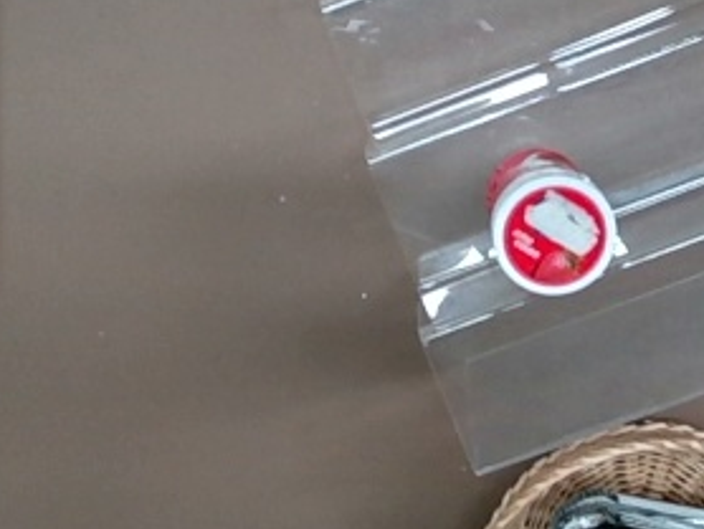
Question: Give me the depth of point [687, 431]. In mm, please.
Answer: Depth: 580 millimetres.

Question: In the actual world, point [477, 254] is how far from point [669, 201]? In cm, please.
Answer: Close to 11.5 centimetres.

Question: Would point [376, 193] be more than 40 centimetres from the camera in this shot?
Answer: Yes.

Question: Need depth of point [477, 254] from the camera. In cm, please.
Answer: Point [477, 254] sits about 57.0 centimetres away.

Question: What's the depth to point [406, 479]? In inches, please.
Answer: It's about 24.7 inches away.

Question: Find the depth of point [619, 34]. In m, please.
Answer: It's roughly 0.535 metres from the lens.

